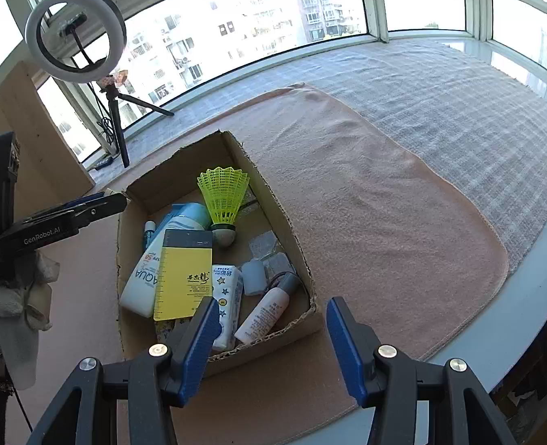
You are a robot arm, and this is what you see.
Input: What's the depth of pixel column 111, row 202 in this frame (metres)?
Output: 0.196
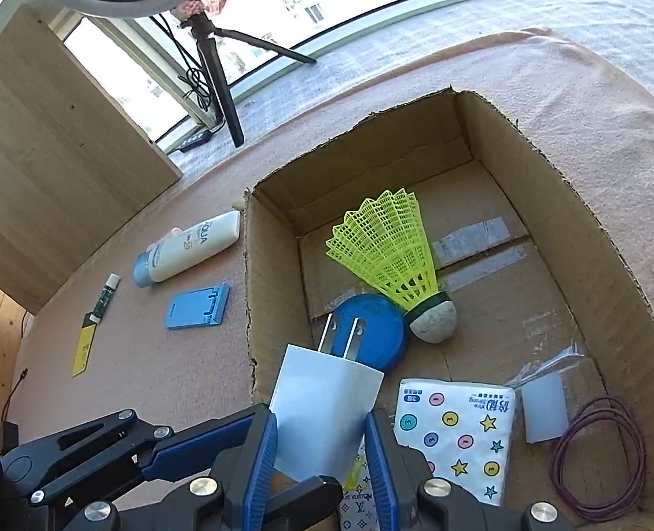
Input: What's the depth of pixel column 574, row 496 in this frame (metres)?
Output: 0.111
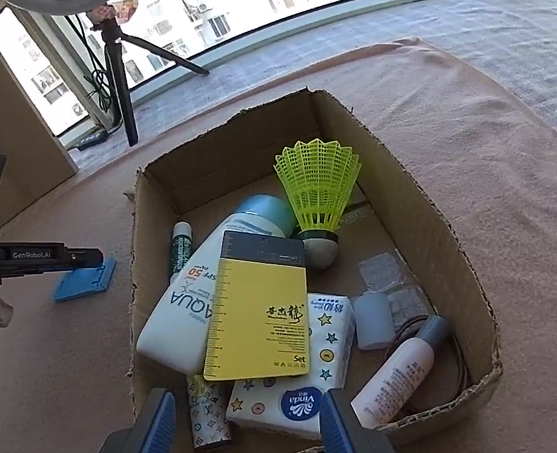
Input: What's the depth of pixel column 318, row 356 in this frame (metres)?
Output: 0.179
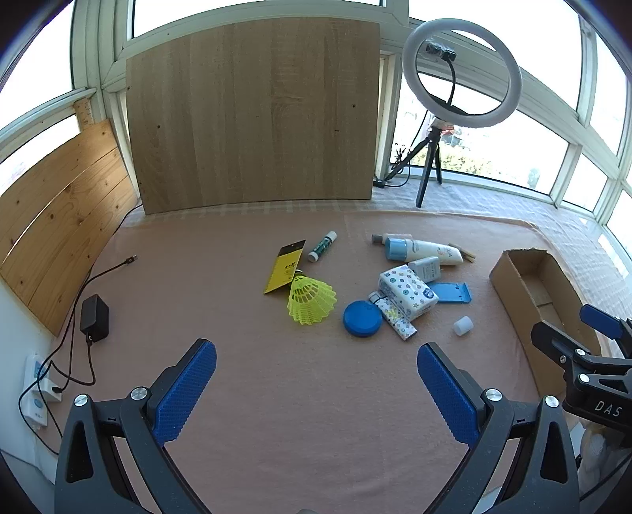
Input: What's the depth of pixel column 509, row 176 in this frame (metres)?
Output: 0.654
